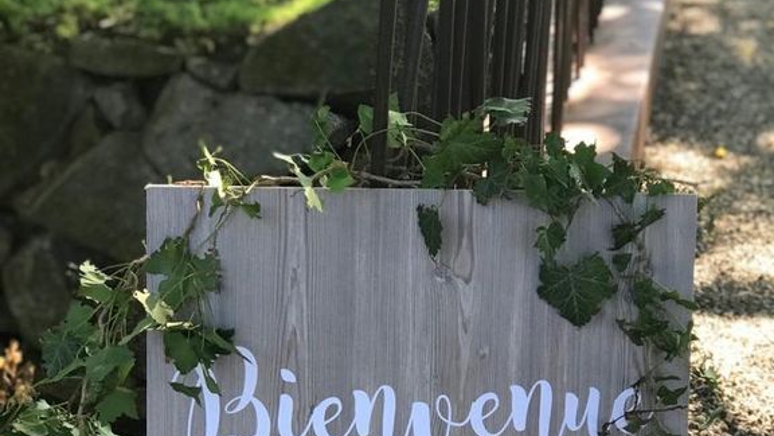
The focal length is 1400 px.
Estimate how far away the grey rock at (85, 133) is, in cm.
588.7
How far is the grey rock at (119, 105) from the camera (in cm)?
578.5
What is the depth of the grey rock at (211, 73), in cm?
557.4
